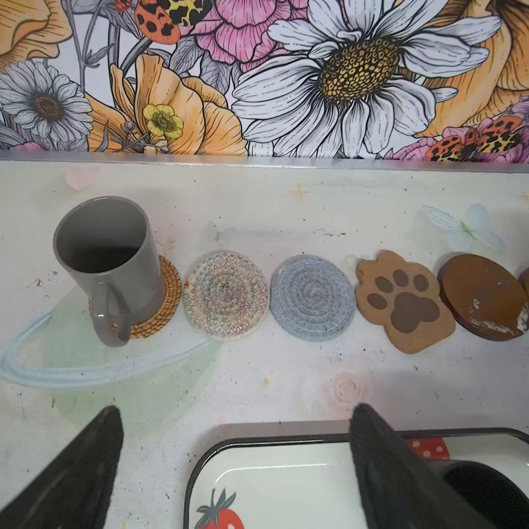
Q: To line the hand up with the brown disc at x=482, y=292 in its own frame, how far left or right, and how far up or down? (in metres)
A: Right 0.314 m, down 0.122 m.
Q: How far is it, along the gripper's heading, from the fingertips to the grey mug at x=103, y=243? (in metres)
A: 0.222 m.
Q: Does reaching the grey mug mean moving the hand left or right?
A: Left.
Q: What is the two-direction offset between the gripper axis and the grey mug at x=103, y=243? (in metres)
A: Left 0.137 m, down 0.041 m.
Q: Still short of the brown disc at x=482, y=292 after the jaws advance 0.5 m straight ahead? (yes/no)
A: No.
